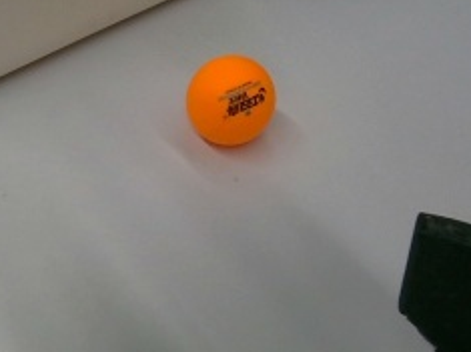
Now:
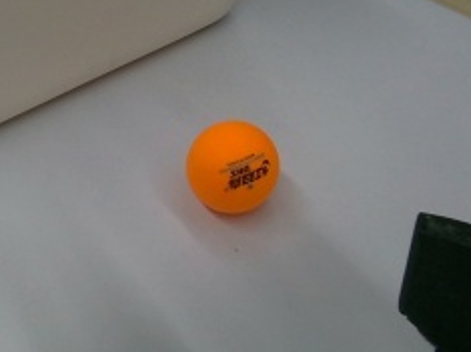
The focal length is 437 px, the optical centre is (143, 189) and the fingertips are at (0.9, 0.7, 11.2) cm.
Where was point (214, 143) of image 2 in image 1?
[212, 75]
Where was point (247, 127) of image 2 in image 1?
[244, 59]
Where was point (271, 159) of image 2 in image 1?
[267, 87]
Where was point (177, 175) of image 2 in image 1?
[176, 113]
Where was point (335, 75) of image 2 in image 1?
[328, 24]
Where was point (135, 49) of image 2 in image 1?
[134, 2]
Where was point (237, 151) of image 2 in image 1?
[235, 79]
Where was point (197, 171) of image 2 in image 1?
[196, 103]
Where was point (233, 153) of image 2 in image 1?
[231, 81]
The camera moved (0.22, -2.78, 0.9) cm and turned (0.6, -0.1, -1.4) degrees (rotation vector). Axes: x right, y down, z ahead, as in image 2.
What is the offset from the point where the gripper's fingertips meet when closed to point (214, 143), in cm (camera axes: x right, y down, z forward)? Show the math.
Match in image 1: (212, 75)
Lens distortion: small
Corrected for the turn = (212, 75) rotated by (-0.6, 0.1, 1.4) degrees = (215, 82)
Shift in y = 82 - 143 = -61 px
Pixels from centre = 82 - 189 = -107 px
Depth = (focal length * move down - pixels from centre * move ahead) / shift = (437 * (-2.78) - (-107) * 0.9) / (-61) = (-1214.86 - (-96.3)) / (-61) = -1118.56 / (-61) = 18.3 cm
Right of the camera = (x - centre x) * depth / focal length = (214 - 143) * 18.3 / 437 = 3.0 cm
Down from the camera = (y - centre y) * depth / focal length = (143 - 189) * 18.3 / 437 = -1.9 cm
From the fingertips = (right, down, depth) - fingertips = (3.0, -1.9, 18.3) - (0.9, 0.7, 11.2) = (2.1, -2.6, 7.1) cm
If I closed now, would that point be between the fingertips? no
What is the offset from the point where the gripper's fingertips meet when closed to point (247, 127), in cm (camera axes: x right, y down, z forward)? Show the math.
Match in image 1: (244, 59)
Lens distortion: small
Corrected for the turn = (244, 59) rotated by (-0.6, 0.1, 1.4) degrees = (248, 66)
Shift in y = 66 - 127 = -61 px
Pixels from centre = 66 - 189 = -123 px
Depth = (focal length * move down - pixels from centre * move ahead) / shift = (437 * (-2.78) - (-123) * 0.9) / (-61) = (-1214.86 - (-110.7)) / (-61) = -1104.16 / (-61) = 18.1 cm
Right of the camera = (x - centre x) * depth / focal length = (247 - 143) * 18.1 / 437 = 4.3 cm
Down from the camera = (y - centre y) * depth / focal length = (127 - 189) * 18.1 / 437 = -2.6 cm
From the fingertips = (right, down, depth) - fingertips = (4.3, -2.6, 18.1) - (0.9, 0.7, 11.2) = (3.4, -3.3, 6.9) cm
If I closed now, would that point be between the fingertips? no
